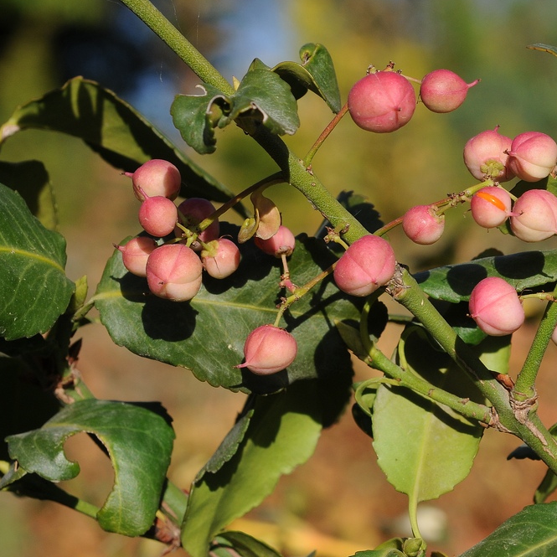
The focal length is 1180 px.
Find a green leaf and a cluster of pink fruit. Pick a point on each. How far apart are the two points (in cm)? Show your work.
Green leaf: at (233, 318), depth ~ 19.0 cm
Cluster of pink fruit: at (174, 235), depth ~ 18.7 cm
Difference across the image ~ 1.6 cm
Depth difference = 19.0 - 18.7 = 0.3 cm
Total distance = sqrt(difference across the image**2 + depth difference**2) = sqrt(1.6**2 + 0.3**2) = 1.6 cm
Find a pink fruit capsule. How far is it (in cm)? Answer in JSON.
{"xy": [382, 102], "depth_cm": 17.1}
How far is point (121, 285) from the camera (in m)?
0.193
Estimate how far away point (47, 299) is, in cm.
18.7
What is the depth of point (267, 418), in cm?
21.4
